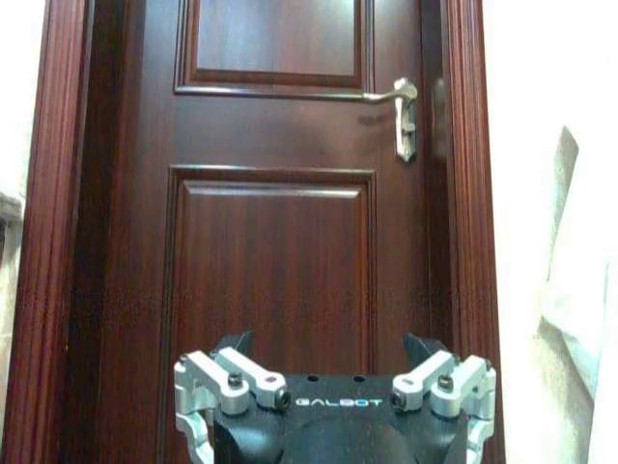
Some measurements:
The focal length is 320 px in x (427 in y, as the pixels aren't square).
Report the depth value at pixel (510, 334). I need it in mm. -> 574 millimeters
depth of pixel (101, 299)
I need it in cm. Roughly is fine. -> 62 centimeters
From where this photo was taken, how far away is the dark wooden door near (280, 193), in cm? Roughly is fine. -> 69 centimeters
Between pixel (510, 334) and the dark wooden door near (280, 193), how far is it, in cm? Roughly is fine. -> 50 centimeters
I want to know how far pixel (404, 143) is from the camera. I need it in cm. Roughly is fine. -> 70 centimeters
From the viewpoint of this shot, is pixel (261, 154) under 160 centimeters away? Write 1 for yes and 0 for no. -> 1
